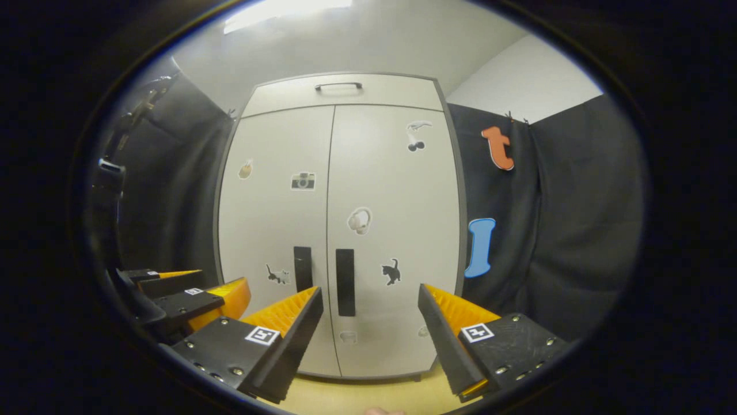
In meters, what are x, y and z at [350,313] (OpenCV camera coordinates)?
(-0.031, 0.186, 0.257)

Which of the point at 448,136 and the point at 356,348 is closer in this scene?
the point at 356,348

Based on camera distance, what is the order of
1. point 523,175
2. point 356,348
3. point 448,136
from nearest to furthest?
point 356,348, point 448,136, point 523,175

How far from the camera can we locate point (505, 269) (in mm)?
695

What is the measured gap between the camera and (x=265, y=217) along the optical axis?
0.29 meters

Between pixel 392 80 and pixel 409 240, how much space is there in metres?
0.45

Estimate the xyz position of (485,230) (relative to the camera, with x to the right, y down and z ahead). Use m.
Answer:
(0.514, 0.092, 0.705)

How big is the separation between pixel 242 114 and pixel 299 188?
0.31 metres

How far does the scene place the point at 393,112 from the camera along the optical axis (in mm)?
342

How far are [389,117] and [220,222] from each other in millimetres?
428

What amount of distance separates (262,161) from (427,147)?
32.8cm

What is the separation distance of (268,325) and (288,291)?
0.762 feet

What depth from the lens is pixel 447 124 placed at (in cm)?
34.8

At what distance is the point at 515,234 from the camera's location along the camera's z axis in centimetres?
69.9

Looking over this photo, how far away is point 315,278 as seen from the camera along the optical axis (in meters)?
0.29

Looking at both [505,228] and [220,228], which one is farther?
[505,228]

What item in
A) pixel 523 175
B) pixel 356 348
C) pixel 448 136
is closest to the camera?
pixel 356 348

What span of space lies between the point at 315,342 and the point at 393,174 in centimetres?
40.8

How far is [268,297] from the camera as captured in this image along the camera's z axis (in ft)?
0.90

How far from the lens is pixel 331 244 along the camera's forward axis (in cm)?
29.6

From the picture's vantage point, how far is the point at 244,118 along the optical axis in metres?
0.32

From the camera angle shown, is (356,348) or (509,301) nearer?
(356,348)

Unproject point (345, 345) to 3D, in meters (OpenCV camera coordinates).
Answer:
(-0.048, 0.303, 0.277)
